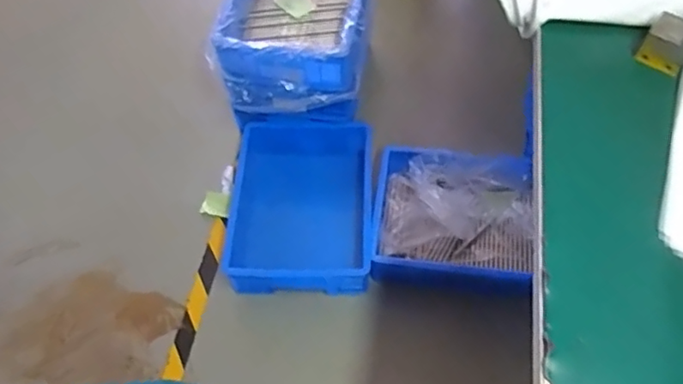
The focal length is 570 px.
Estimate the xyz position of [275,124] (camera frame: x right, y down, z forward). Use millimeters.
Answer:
(-159, -162, 1374)

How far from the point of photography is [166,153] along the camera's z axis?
1.45 m

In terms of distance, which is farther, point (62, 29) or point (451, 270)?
point (62, 29)

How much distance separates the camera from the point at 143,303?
1219mm

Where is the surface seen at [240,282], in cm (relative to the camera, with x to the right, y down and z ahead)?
(-21.1, 19.0, 120.3)

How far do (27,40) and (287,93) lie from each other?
37.02 inches

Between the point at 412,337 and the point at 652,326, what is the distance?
2.481ft

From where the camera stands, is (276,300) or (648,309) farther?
(276,300)

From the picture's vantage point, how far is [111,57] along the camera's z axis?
179.2 cm

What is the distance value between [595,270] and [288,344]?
858mm

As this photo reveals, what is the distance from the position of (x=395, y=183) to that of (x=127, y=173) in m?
0.70

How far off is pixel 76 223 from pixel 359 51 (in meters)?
0.83

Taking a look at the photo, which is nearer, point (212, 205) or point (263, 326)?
point (263, 326)

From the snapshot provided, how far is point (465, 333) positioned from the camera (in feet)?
3.61

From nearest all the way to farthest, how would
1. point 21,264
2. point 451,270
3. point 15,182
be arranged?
point 451,270, point 21,264, point 15,182

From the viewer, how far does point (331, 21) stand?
134.1 centimetres

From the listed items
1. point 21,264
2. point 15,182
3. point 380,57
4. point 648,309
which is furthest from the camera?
point 380,57

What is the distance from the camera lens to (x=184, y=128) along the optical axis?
1.44 metres

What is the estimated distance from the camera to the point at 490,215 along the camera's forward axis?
1222 millimetres

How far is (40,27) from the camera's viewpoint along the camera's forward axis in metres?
1.82

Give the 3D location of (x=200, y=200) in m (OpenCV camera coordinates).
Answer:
(-0.355, 0.021, 1.444)

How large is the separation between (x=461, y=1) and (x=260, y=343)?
3.867 feet

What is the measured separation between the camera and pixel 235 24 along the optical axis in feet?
4.15
